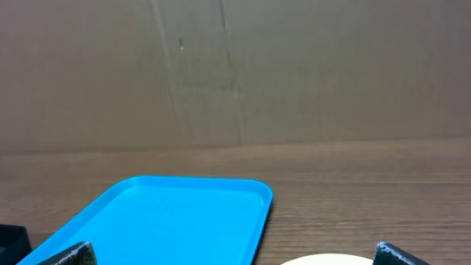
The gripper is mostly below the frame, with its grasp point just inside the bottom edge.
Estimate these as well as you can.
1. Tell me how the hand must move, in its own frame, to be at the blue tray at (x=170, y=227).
Left 9.1 centimetres; down 20.0 centimetres; forward 25.9 centimetres
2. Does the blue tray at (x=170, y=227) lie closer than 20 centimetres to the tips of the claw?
No
